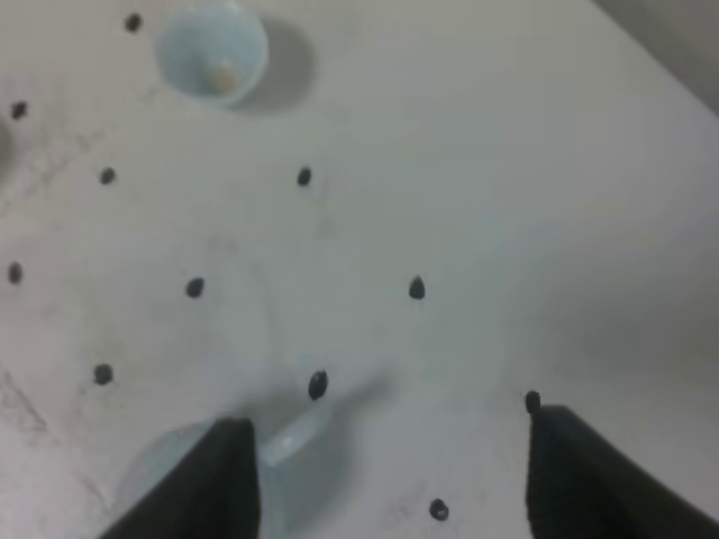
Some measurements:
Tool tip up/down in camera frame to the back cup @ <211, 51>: up
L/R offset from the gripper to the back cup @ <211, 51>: 3 inches left
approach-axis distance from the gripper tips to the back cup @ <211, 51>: 11 inches
